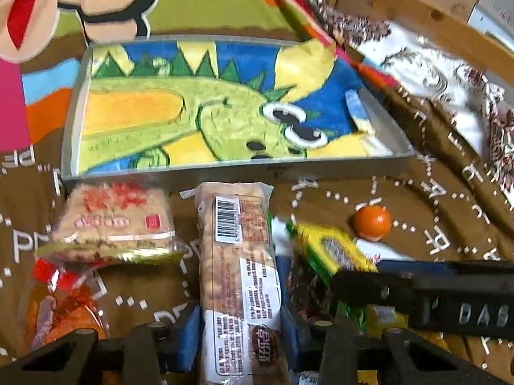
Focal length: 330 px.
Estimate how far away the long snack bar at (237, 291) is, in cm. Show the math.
True size ≈ 3.7 cm
Endpoints: (200, 292), (280, 291)
Apparent size = √((280 − 200)² + (292 − 291)²) = 80 px
Distance from the camera = focal length × true size / apparent size = 330 × 3.7 / 80 = 15.3 cm
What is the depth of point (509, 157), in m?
0.319
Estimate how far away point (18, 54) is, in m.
0.307
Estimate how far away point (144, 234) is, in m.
0.194
